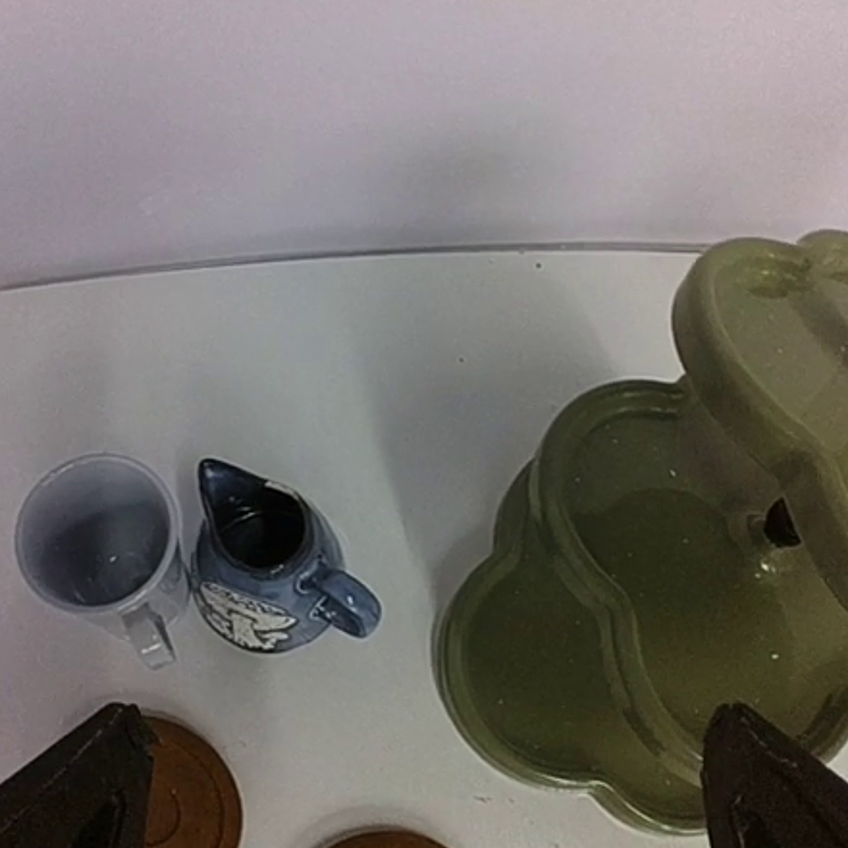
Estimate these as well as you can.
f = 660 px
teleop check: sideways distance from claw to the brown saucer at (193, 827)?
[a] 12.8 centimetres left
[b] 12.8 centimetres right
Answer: [a] 12.8 centimetres left
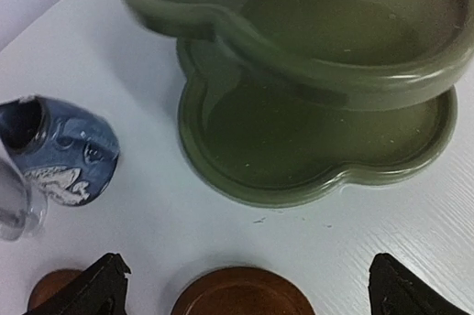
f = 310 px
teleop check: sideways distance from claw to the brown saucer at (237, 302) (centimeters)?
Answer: 0.9 centimetres left.
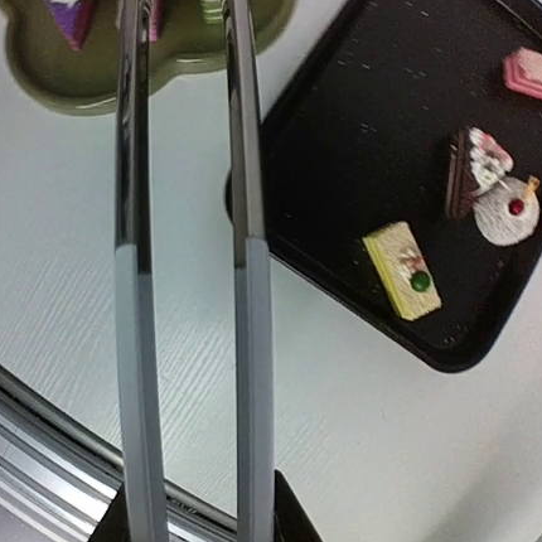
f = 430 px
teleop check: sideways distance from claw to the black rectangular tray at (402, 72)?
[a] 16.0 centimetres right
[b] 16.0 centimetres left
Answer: [a] 16.0 centimetres right
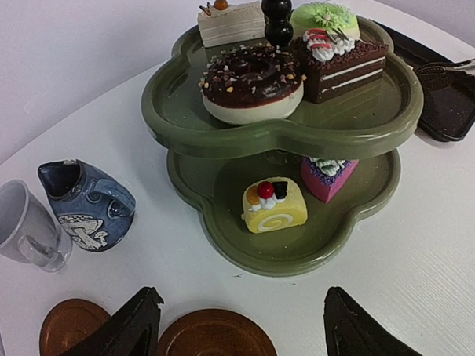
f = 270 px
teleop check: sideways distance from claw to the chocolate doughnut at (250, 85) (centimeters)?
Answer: 0.4 centimetres right.
